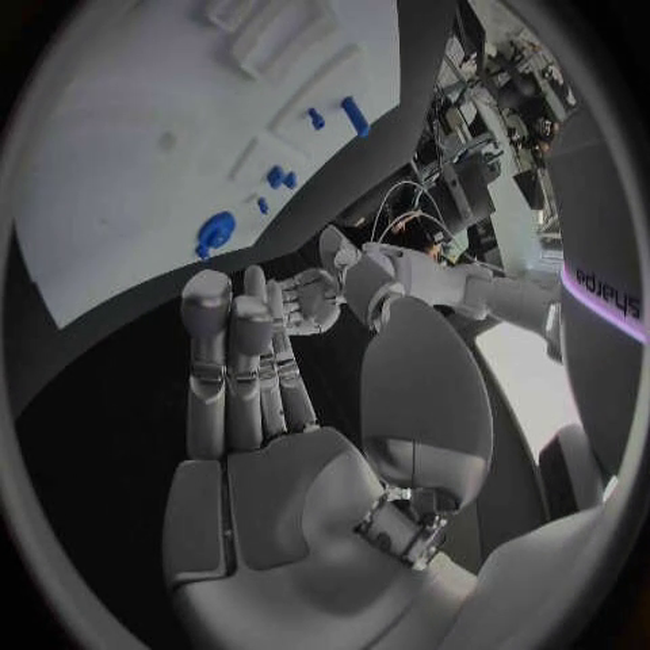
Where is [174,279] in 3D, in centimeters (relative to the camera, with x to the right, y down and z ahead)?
(-27.4, -6.7, 27.1)

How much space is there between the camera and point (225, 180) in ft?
0.552

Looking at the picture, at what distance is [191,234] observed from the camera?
7.96 inches

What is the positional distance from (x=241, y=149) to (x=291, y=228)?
0.369m

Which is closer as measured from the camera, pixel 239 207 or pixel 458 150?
pixel 239 207

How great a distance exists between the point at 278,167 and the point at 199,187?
0.101m

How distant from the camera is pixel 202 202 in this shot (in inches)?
6.66

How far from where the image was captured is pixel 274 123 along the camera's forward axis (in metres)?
0.138

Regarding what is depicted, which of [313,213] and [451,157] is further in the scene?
[451,157]

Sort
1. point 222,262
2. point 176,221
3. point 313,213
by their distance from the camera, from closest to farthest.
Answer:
1. point 176,221
2. point 222,262
3. point 313,213

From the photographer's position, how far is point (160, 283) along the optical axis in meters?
0.242

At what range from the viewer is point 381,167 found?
0.439m

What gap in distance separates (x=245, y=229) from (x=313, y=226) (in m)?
0.372

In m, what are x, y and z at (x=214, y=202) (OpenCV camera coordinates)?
(-0.133, -0.123, 0.186)

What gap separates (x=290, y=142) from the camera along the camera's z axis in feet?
0.577

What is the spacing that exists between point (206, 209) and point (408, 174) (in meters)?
1.374

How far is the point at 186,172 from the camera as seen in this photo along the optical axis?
118 millimetres

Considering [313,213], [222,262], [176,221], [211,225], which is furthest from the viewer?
[313,213]

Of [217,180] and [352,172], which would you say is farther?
[352,172]

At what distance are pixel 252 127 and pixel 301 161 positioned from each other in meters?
0.113

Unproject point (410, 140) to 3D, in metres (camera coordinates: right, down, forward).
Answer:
(0.237, -0.388, 0.348)

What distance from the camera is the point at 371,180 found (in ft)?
1.691

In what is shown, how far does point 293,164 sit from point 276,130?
8.1 centimetres
